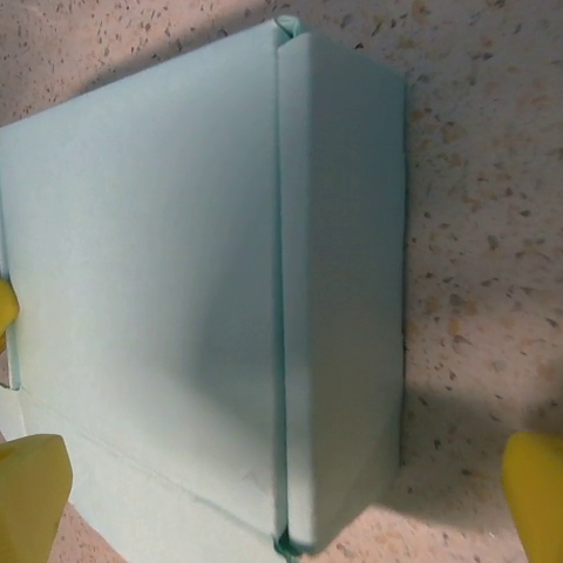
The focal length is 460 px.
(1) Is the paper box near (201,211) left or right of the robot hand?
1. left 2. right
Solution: 1
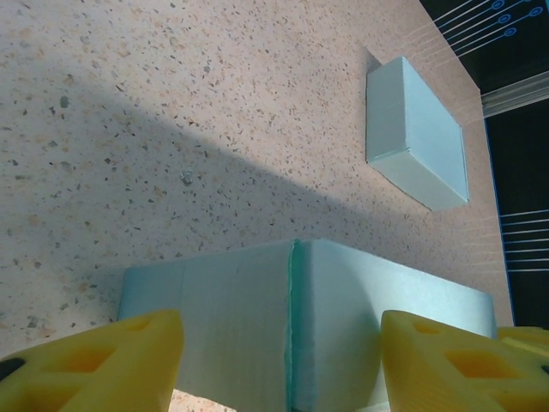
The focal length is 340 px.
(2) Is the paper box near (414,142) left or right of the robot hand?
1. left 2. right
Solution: 2
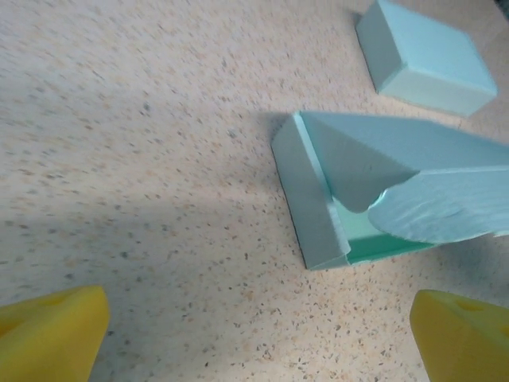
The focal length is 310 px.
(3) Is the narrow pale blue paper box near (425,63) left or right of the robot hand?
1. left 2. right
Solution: 2
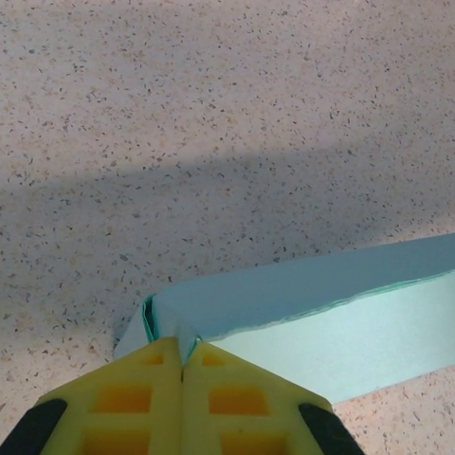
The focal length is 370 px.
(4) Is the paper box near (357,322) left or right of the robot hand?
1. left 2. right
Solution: 2
